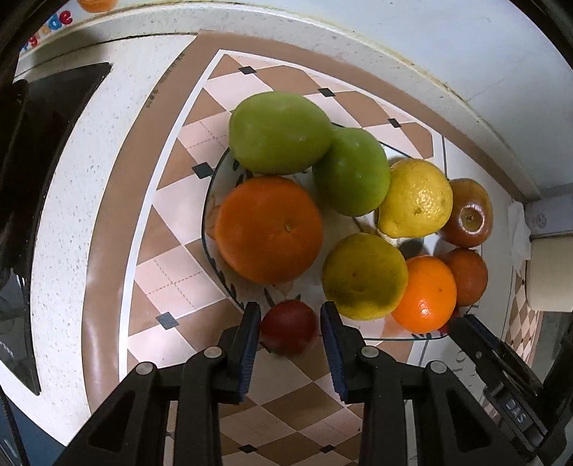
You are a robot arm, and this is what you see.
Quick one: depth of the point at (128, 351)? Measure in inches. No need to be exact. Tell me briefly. From the lens, the point at (128, 351) is about 5 in away.
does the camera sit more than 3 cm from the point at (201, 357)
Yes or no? yes
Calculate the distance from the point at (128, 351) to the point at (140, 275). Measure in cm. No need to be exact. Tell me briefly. The Euclidean distance from the point at (128, 351) to the point at (140, 275) measures 7 cm.
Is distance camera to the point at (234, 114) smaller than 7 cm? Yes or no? no
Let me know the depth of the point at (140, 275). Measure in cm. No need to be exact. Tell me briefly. The point at (140, 275) lies at roughly 15 cm from the camera.
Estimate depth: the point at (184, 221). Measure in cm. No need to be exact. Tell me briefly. The z-distance from the camera to the point at (184, 221) is 16 cm.
